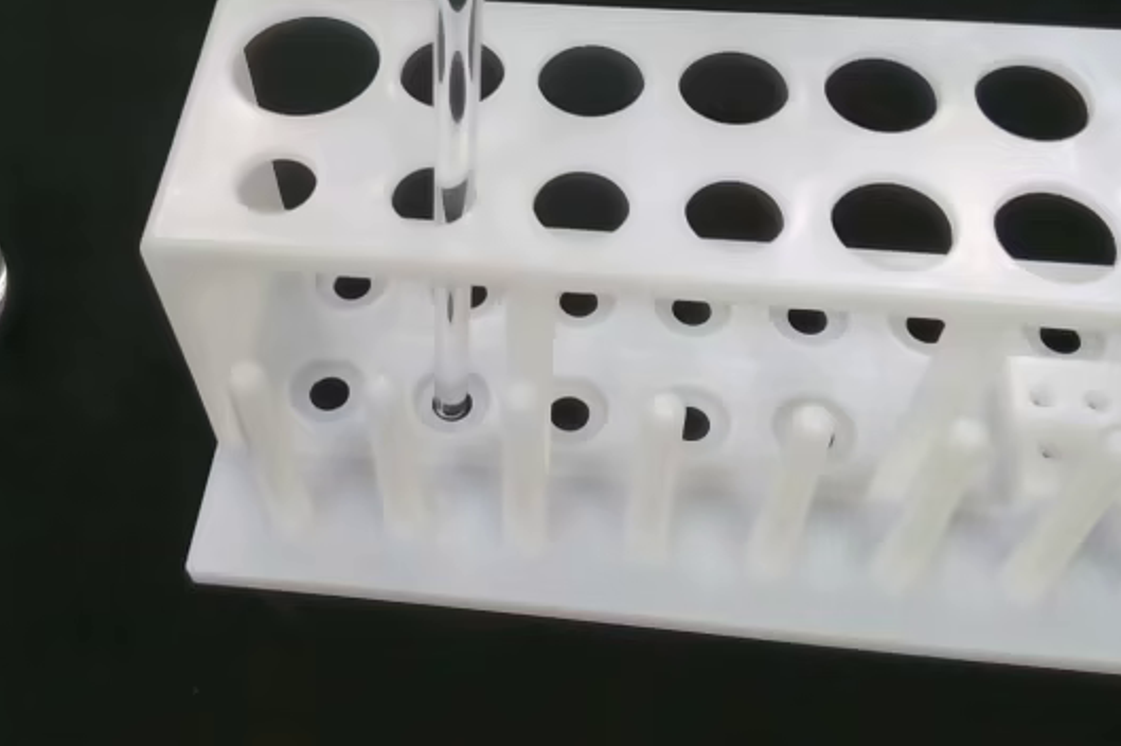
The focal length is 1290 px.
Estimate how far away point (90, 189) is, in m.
0.364
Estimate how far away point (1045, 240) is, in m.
0.338
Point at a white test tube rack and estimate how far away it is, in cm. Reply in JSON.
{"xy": [687, 367], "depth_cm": 31.7}
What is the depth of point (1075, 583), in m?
0.279
